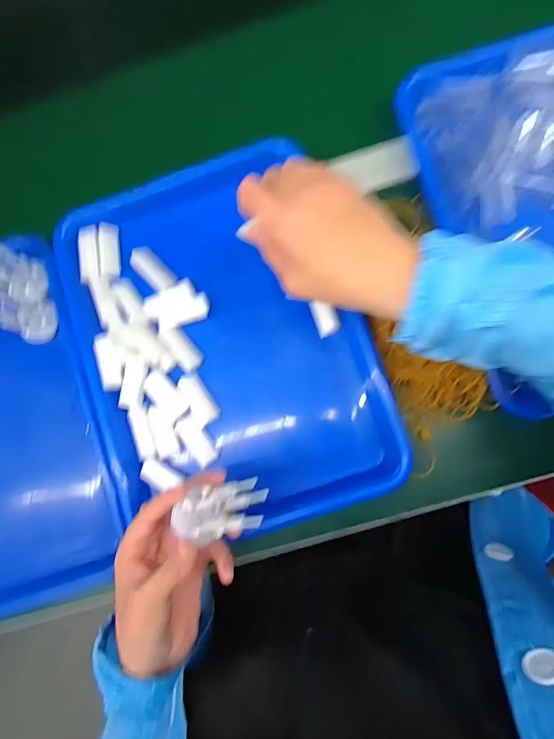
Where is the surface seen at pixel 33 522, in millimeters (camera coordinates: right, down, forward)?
(-347, 218, 600)

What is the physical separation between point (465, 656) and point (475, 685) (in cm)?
1.8

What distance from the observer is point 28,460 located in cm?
57.1

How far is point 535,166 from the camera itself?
1.234ft

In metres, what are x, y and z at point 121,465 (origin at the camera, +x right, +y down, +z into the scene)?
(-0.138, 0.085, 0.371)

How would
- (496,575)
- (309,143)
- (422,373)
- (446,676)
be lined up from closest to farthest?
1. (446,676)
2. (496,575)
3. (422,373)
4. (309,143)

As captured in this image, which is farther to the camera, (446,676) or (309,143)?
(309,143)

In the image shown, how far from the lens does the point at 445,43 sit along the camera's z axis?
2.383 feet

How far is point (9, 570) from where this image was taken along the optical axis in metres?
0.568

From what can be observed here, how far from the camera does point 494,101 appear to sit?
0.379m

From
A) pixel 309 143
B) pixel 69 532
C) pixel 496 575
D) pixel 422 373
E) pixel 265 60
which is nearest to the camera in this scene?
pixel 496 575

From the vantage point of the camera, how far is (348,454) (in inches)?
14.83

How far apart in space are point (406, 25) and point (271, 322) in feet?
2.266

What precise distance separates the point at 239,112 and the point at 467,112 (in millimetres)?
535

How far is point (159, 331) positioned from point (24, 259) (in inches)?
5.98

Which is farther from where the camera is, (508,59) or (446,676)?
(508,59)

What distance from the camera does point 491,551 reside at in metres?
0.326

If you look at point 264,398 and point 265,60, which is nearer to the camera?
point 264,398

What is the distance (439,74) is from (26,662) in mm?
1679

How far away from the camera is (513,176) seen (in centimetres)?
37.3

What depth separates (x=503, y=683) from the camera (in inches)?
8.49

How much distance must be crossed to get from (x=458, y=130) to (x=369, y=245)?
0.210 m

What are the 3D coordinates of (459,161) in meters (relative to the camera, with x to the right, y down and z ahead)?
(0.163, -0.186, 0.376)
